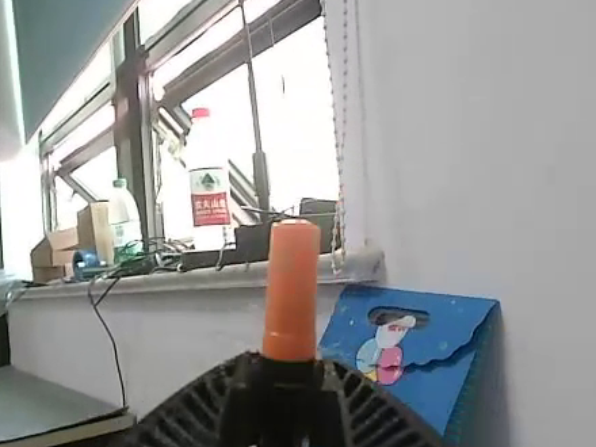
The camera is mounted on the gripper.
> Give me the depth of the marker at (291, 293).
11.9cm.
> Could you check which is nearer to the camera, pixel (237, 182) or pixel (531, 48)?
Pixel (531, 48).
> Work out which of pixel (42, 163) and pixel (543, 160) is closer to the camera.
Pixel (543, 160).
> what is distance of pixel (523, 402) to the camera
47.5cm.
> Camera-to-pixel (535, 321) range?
46.8cm.
